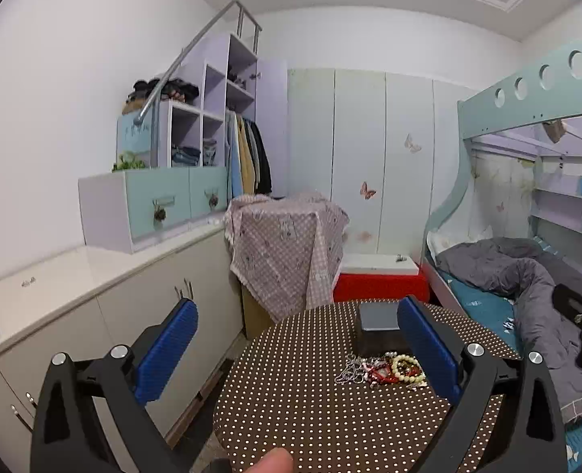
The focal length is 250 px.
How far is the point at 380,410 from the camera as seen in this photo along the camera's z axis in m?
0.279

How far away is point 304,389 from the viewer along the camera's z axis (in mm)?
337

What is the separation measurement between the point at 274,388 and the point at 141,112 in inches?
37.65

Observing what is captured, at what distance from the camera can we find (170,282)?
0.805 m

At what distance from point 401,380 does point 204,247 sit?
911mm

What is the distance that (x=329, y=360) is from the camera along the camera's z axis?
1.315ft

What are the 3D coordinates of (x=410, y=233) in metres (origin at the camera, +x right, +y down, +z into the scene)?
(0.918, -0.021, 1.767)

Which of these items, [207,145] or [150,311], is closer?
[150,311]

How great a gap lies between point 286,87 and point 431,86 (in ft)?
3.711

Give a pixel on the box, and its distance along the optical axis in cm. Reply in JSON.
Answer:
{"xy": [377, 331], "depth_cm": 38.2}

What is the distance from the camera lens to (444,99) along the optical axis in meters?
1.438

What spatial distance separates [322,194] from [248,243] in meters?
0.810

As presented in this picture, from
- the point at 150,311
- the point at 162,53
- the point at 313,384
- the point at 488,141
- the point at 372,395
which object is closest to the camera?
the point at 372,395

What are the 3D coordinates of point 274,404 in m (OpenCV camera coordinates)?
(-0.025, 0.245, 0.303)

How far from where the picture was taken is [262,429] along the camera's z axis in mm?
258

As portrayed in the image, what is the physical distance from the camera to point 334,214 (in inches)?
61.63

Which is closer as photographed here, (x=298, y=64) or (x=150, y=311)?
(x=150, y=311)

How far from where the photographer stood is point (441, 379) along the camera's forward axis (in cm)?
6.6
